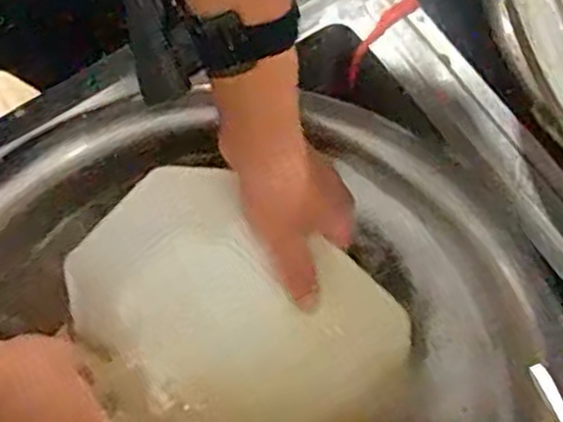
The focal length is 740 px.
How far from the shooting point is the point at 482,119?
55.4 centimetres

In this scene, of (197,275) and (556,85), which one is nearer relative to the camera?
(556,85)

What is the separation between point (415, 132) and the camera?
21.89 inches

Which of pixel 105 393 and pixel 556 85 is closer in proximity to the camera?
pixel 556 85

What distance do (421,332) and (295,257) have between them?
4.59 inches

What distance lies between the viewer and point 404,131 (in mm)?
555

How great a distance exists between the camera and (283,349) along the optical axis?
0.53 m

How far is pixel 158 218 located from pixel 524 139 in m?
0.28

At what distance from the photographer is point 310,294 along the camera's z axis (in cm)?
53.0

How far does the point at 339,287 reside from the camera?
53.4 centimetres

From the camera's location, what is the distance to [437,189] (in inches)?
21.45

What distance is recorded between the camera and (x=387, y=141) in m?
0.56

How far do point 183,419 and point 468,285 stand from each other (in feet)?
0.76

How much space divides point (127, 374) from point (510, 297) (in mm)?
280

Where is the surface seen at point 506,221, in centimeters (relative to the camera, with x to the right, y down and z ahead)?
(16.2, 0.7, 53.0)

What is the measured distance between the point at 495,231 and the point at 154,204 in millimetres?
244

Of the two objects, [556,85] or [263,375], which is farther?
[263,375]

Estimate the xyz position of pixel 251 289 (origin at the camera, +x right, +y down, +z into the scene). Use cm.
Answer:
(-2.2, 5.6, 52.7)

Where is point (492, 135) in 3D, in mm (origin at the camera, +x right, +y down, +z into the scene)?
(158, -56, 550)

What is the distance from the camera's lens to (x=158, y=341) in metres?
0.54

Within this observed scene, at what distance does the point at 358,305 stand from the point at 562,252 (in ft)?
0.49
